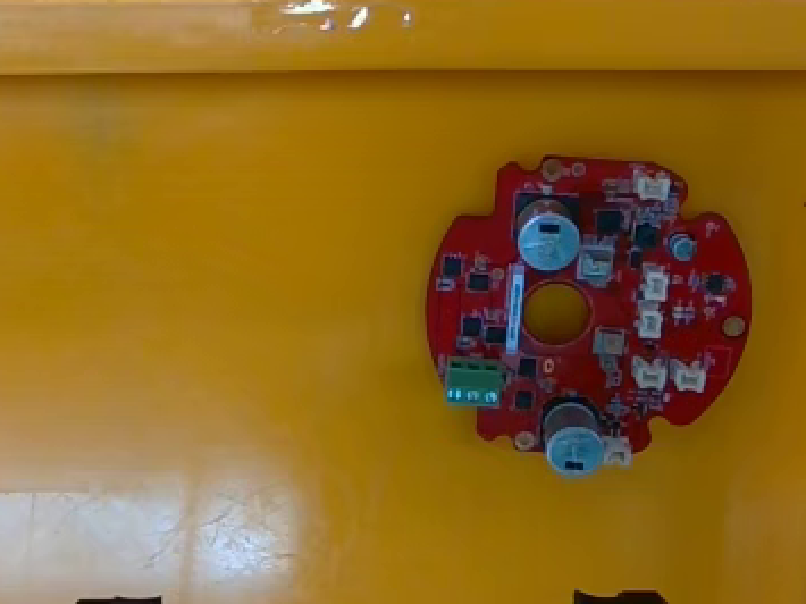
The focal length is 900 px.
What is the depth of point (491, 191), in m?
0.26
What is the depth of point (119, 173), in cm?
24.8
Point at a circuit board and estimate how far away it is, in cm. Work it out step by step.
Pixel: (668, 312)
Edge pixels: (491, 216), (693, 418)
Size in pixels = √((693 − 491)² + (418 − 216)²) = 286 px
Actual size ≈ 8.5 cm
Depth = focal length × actual size / size in pixels = 900 × 8.5 / 286 = 26.7 cm
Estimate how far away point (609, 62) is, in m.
0.18
